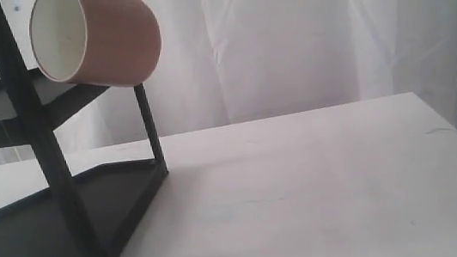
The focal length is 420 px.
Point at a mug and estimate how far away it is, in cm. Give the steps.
Location: (100, 39)
Opposite edges: (31, 43), (161, 43)
Size in the image = 161 - 31 = 130 px
True size ~ 11.6 cm
Depth = focal length * true size / size in the image = 420 * 11.6 / 130 = 37.5 cm
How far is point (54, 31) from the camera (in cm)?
38.9
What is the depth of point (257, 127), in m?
0.71
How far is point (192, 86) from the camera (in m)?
0.82
